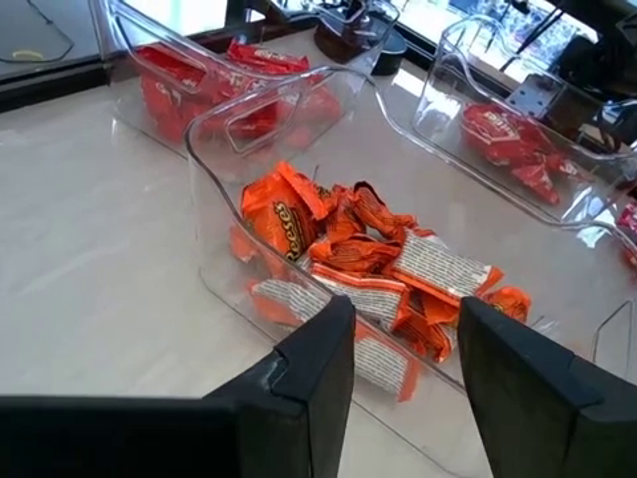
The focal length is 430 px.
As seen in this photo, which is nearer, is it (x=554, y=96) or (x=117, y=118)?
(x=117, y=118)

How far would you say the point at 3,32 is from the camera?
77.56 inches

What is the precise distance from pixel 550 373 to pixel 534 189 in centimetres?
44.3

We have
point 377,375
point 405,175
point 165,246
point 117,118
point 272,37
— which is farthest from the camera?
point 272,37

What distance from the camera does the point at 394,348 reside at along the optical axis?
0.222m

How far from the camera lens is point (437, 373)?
0.617 ft

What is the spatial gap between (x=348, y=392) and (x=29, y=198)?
0.967 feet

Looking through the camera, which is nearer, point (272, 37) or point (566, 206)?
point (566, 206)

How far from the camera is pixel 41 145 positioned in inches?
13.25

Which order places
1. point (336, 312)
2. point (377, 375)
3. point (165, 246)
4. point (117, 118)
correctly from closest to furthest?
point (336, 312), point (377, 375), point (165, 246), point (117, 118)

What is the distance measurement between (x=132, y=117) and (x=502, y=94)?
1.658 feet

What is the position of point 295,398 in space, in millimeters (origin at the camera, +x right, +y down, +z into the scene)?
(-3, 22, 59)

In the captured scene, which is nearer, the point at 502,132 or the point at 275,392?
the point at 275,392

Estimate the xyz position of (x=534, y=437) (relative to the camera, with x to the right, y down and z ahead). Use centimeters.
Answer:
(3.3, 3.1, 6.3)

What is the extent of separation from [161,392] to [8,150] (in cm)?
21.7

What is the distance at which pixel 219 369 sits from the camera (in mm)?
255

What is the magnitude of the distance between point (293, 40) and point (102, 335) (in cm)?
45.7

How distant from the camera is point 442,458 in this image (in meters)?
0.247

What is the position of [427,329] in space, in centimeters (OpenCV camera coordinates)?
(7.3, 6.0, 27.8)

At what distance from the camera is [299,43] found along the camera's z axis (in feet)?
1.871

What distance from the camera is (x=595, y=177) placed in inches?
16.68

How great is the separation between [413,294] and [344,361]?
207 millimetres

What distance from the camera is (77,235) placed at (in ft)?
0.961
